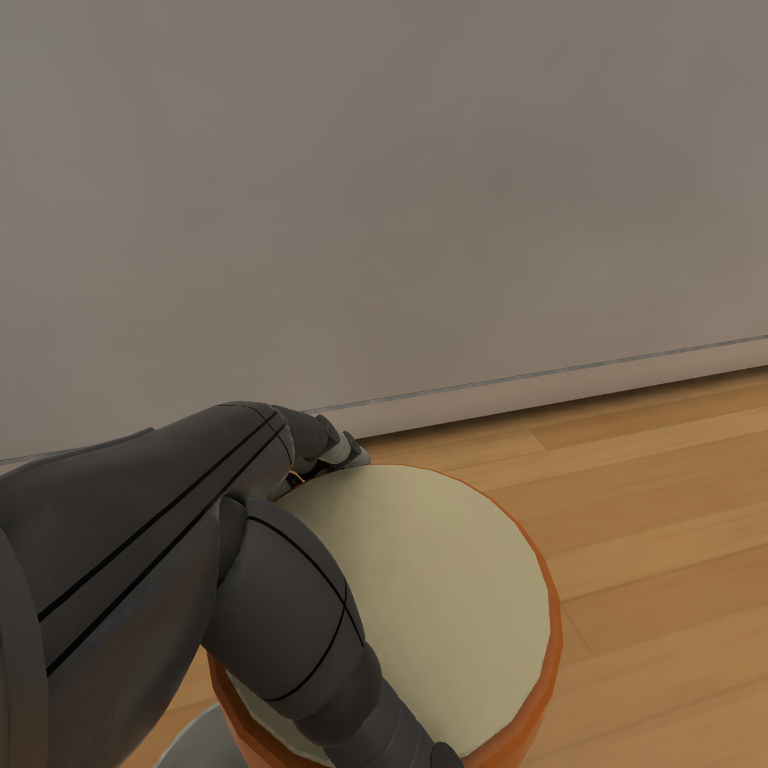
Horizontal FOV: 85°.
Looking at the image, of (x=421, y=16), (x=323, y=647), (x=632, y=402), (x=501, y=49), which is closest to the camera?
(x=323, y=647)

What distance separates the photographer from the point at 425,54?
29.3 cm

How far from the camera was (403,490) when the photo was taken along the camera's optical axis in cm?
16.4

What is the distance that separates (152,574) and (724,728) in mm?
344

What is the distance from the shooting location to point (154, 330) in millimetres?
344

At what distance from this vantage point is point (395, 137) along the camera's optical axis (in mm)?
315

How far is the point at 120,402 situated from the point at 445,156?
0.348m

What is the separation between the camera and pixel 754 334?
20.52 inches

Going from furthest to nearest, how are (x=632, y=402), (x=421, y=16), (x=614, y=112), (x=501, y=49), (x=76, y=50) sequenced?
(x=632, y=402), (x=614, y=112), (x=501, y=49), (x=421, y=16), (x=76, y=50)

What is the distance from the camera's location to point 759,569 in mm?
324

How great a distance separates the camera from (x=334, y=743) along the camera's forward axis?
7.5 cm

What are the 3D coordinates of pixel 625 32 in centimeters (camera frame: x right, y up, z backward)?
(18.4, 26.8, -31.6)

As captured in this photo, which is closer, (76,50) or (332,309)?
(76,50)

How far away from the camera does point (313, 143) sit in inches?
11.98

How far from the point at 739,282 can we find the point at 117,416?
668mm

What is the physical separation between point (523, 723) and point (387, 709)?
4.3 centimetres

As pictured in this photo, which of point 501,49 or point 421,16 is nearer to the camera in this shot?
point 421,16

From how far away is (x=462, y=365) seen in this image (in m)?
0.438

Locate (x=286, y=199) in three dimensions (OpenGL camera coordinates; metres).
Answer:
(-0.075, 0.142, -0.319)

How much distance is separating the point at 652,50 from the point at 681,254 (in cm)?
19.3

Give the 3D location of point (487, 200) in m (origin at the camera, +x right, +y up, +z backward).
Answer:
(0.089, 0.158, -0.356)

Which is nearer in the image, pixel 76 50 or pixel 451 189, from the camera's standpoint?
pixel 76 50

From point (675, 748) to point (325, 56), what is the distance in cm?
47.6
